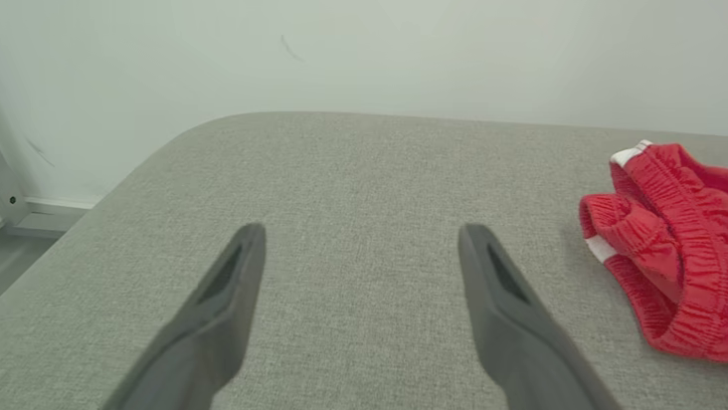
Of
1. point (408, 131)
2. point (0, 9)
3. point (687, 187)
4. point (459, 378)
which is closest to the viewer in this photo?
point (459, 378)

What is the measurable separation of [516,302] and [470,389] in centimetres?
14.5

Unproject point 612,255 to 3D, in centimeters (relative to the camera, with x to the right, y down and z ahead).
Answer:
(12.7, 2.6, 25.1)

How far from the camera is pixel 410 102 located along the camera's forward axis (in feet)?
1.962

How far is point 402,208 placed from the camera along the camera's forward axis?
0.313 metres

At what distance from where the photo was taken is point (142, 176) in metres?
0.389

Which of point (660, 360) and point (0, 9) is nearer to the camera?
point (660, 360)

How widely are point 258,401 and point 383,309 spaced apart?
0.073 metres

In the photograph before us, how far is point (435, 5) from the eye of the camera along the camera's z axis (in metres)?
0.532

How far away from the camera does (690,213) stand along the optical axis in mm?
230

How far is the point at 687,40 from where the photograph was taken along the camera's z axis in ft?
1.687

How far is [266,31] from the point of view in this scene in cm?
57.7

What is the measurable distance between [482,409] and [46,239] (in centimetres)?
81.9

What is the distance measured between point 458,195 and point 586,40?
32.7 centimetres

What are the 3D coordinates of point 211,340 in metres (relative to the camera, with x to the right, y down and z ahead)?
(-0.024, 0.022, 0.077)

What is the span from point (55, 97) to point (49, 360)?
572mm

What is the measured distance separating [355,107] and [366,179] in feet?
0.941

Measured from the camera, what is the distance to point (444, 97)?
588 millimetres

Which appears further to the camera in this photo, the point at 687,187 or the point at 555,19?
the point at 555,19

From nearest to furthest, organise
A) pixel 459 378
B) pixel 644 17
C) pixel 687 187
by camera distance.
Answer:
pixel 459 378 → pixel 687 187 → pixel 644 17

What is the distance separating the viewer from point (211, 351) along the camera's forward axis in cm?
7.8

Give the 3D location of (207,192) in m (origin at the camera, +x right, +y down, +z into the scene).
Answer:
(-0.114, -0.009, 0.352)
